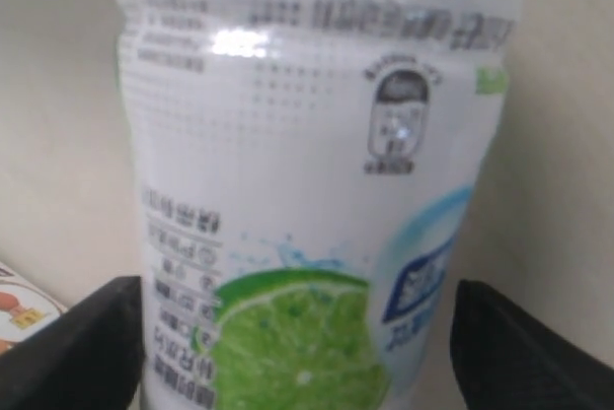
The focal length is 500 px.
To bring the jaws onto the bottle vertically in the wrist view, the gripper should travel 0.043 m up.
